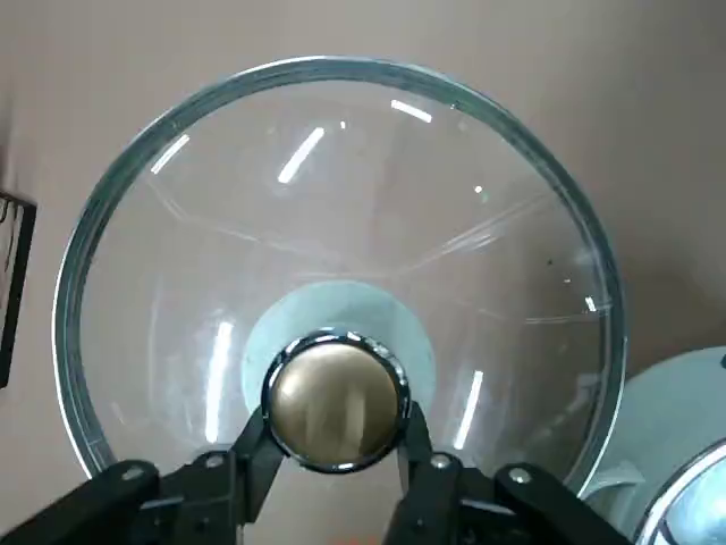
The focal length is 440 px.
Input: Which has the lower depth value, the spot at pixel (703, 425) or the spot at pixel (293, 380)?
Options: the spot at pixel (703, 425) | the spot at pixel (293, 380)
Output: the spot at pixel (293, 380)
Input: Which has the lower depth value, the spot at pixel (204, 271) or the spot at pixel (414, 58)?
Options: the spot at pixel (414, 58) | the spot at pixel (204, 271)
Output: the spot at pixel (204, 271)
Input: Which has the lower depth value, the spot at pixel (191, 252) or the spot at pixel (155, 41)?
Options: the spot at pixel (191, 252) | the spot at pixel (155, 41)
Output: the spot at pixel (191, 252)
